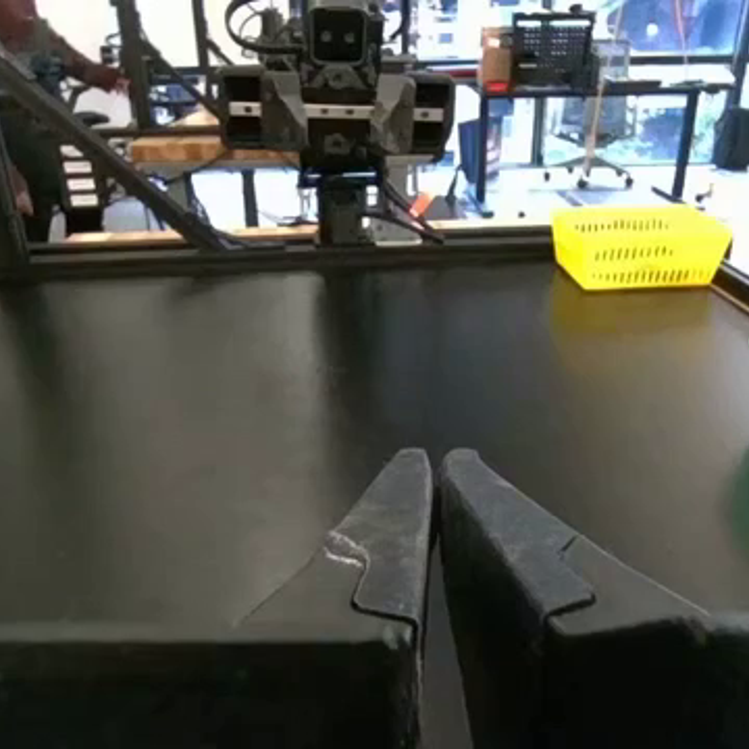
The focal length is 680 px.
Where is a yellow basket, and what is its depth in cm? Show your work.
Pixel: (641, 248)
Opposite edges: (554, 250), (731, 245)
Size in the image = √((731 - 554)² + (250 - 245)²) = 177 px
Physical size ≈ 17.0 cm
Distance from the camera = focal length · physical size / size in the image = 680 · 17.0 / 177 = 65.3 cm
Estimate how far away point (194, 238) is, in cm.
76.5
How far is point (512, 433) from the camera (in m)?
0.437
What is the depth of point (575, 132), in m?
3.521
